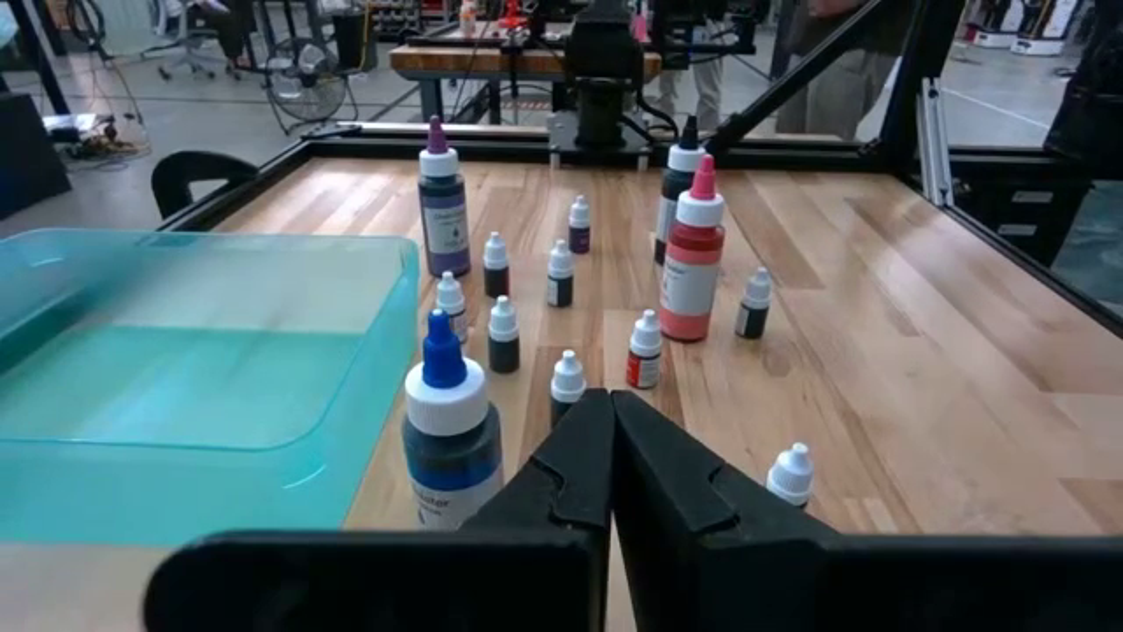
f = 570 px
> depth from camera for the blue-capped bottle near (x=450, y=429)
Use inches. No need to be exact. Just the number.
7
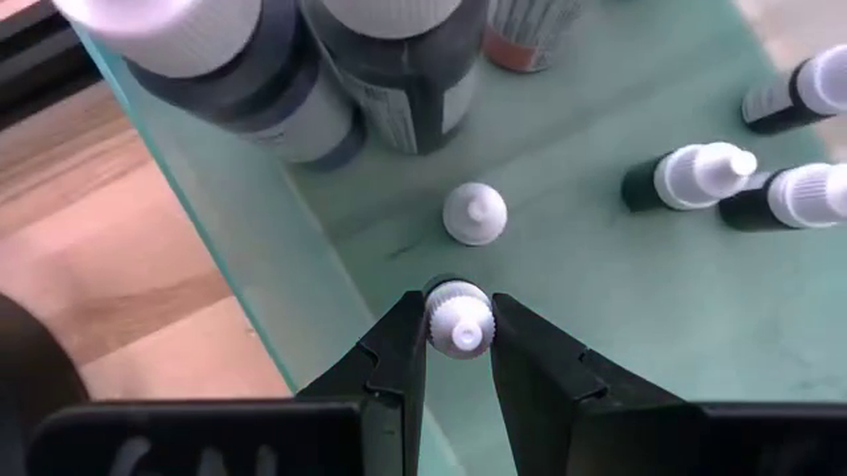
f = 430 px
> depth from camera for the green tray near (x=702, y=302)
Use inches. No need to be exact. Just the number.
6
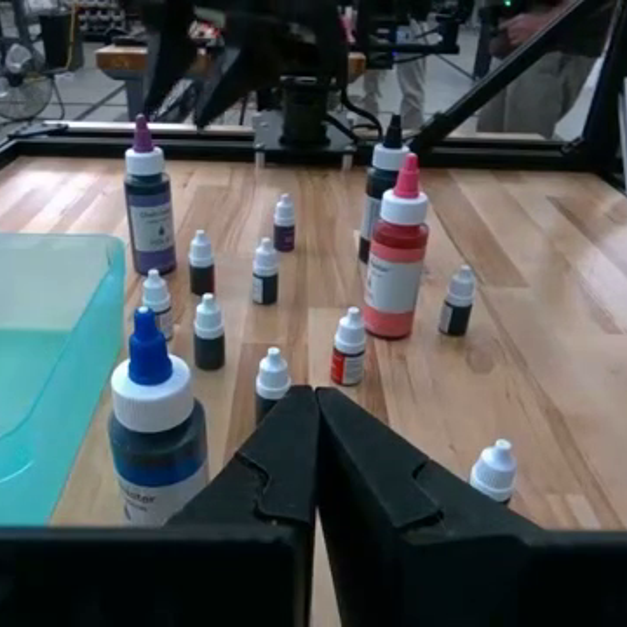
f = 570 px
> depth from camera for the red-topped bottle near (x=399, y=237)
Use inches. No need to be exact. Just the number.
14
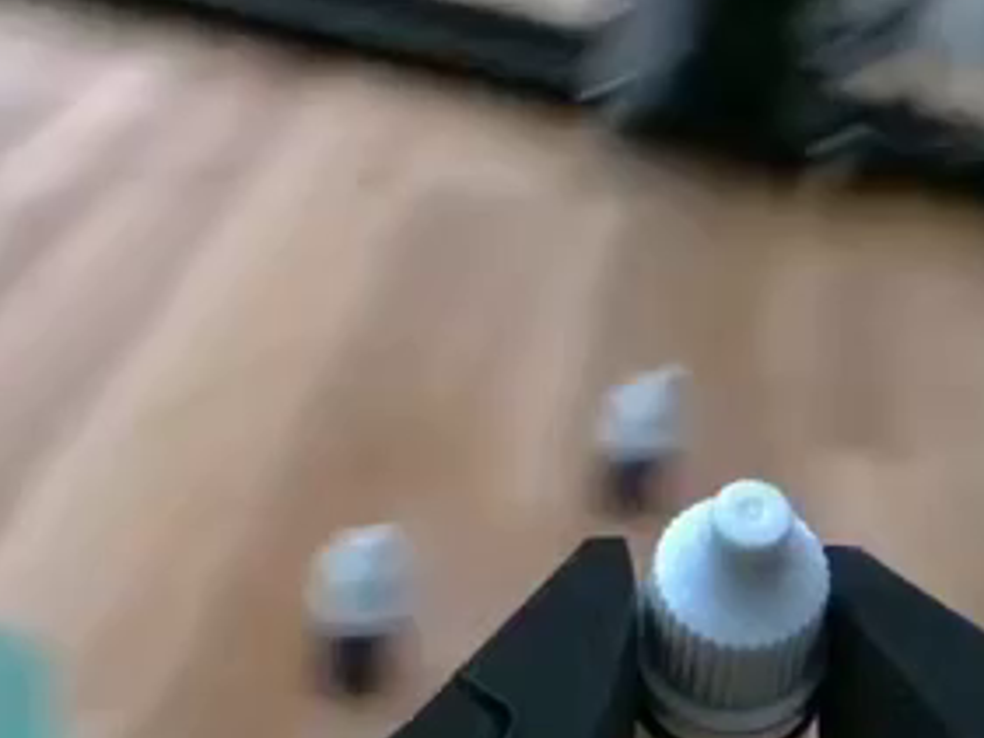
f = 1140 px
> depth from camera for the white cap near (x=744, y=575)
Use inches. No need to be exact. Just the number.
4
